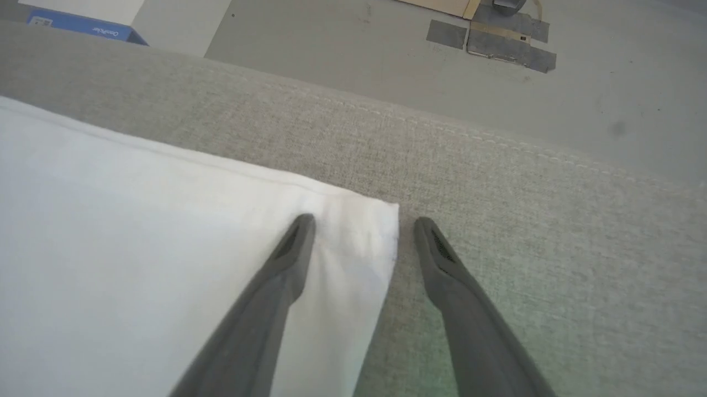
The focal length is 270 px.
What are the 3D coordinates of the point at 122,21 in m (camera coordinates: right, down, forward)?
(-0.325, -0.250, 0.368)

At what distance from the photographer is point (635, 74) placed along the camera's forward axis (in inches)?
20.65

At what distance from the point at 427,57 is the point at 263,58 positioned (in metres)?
0.322

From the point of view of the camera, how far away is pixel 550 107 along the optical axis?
0.512 meters

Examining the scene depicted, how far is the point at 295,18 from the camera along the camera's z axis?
0.550 m

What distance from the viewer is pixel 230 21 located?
21.75 inches

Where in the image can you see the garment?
(166,220)

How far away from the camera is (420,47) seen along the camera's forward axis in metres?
0.534

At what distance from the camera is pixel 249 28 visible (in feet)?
1.803

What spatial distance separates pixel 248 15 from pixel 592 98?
2.326 ft

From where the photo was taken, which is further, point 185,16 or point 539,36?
point 539,36

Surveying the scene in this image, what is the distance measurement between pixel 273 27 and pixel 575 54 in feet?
2.020

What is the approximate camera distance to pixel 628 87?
0.519m

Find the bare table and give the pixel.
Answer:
(496, 193)

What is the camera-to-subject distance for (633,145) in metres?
0.498

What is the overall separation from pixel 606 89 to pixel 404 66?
0.403 meters

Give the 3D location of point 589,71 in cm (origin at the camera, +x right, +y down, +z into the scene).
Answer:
(47.1, -25.3, 52.6)
